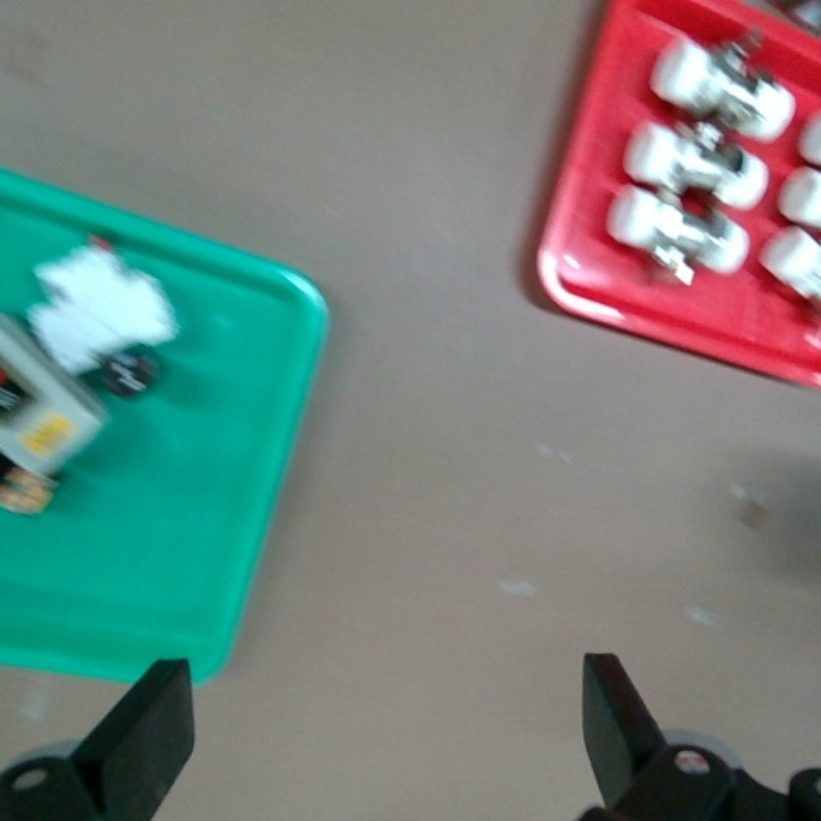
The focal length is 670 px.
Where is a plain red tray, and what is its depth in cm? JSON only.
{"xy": [741, 320], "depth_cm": 59.1}
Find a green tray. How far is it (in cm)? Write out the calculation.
Pixel: (132, 572)
Edges: (34, 666), (125, 212)
Size in the image = √((125 − 34)² + (666 − 212)²) = 463 px
Real size ≈ 33.0 cm
Distance from the camera = focal length × real size ÷ size in the image = 670 × 33.0 ÷ 463 = 47.8 cm
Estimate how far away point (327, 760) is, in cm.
58.3
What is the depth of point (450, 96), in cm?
49.1
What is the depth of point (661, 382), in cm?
58.8
